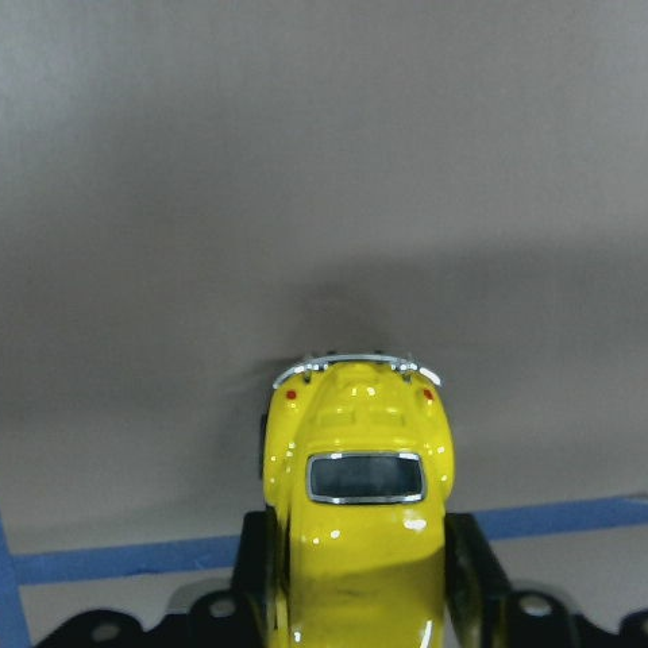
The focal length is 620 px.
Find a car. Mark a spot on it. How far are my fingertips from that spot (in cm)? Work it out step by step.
Where the fingertips would meet: pixel (357, 550), depth ≈ 16.0 cm
Car: pixel (357, 446), depth ≈ 14.1 cm
Ahead = object depth - fingertip depth = 14.1 - 16.0 = -1.9 cm
Right of the fingertips ≈ -0.1 cm
Down from the fingertips ≈ -3.1 cm
Distance = √(ahead² + right² + down²) = √((-1.9)² + (-0.1)² + (-3.1)²) = 3.6 cm
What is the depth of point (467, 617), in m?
0.12
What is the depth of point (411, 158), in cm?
15.7
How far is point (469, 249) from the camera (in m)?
0.16
